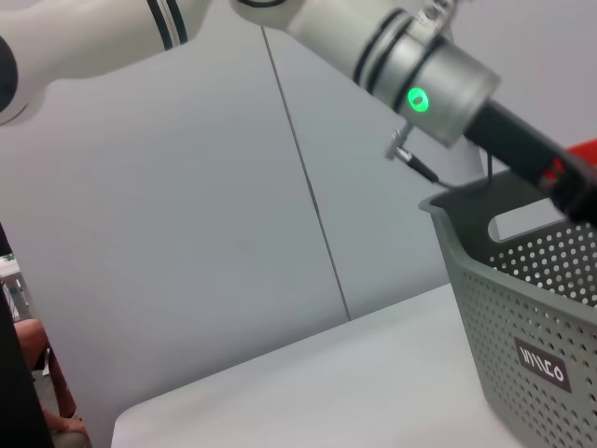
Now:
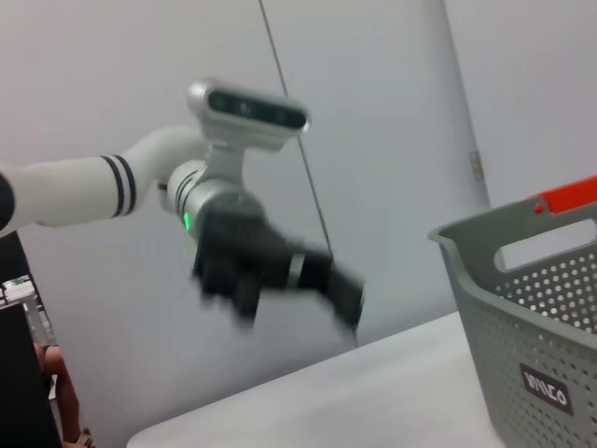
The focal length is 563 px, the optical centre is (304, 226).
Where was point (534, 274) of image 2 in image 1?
[530, 244]
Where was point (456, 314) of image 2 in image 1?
[448, 285]
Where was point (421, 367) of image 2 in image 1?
[413, 340]
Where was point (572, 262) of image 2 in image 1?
[568, 231]
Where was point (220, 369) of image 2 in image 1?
[209, 344]
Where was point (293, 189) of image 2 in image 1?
[280, 160]
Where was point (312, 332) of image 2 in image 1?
[303, 306]
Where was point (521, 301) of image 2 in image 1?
[516, 272]
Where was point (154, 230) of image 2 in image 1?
[136, 203]
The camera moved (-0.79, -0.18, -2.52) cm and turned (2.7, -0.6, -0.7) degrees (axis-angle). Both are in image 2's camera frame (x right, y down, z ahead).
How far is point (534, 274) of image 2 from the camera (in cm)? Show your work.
Match in image 1: (530, 244)
Lens distortion: small
Corrected for the turn = (530, 244) rotated by (-2.7, 0.6, 0.7) degrees = (537, 274)
Disparity in x = 537 - 534 = 3 px, too small to triangulate
Depth by eye ≈ 56.0 cm
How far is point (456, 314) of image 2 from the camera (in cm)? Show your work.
Match in image 1: (448, 285)
Lens distortion: small
Corrected for the turn = (448, 285) rotated by (-2.7, 0.6, 0.7) degrees = (454, 314)
Disparity in x = 454 - 456 = -2 px, too small to triangulate
Depth by eye ≈ 86.6 cm
